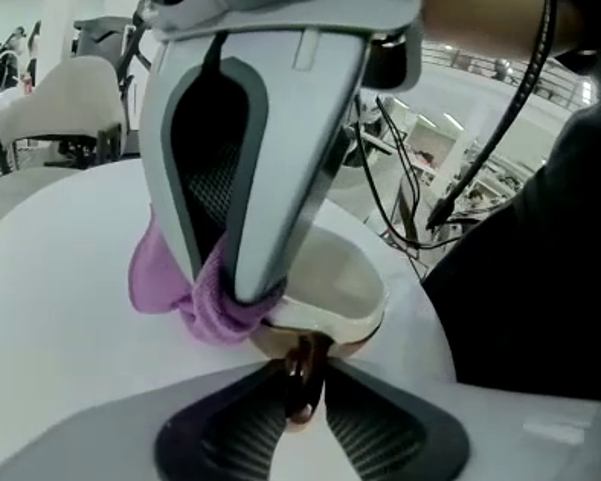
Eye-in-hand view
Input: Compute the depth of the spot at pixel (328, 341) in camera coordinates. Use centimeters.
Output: 9.6 centimeters
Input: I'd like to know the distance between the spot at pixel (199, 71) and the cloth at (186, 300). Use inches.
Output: 4.4 inches
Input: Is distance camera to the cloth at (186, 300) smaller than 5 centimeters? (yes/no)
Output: no
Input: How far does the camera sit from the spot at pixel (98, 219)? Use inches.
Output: 8.0 inches
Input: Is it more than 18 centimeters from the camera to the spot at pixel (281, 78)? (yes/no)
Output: no
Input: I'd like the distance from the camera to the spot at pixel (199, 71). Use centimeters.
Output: 8.3 centimeters
